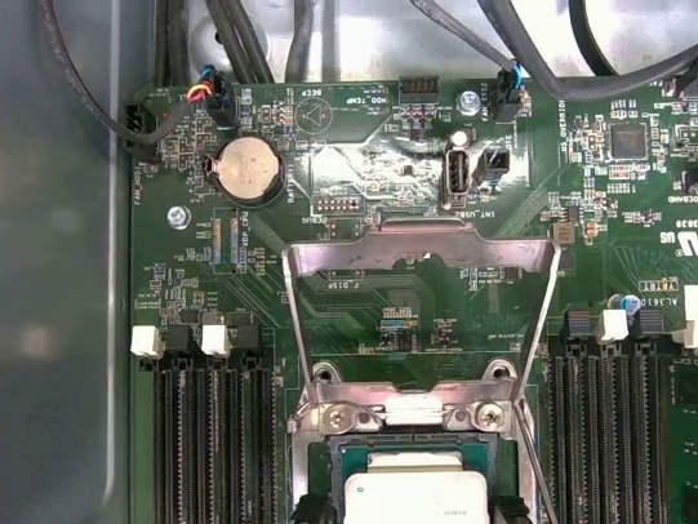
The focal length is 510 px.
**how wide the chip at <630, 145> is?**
0.01 m

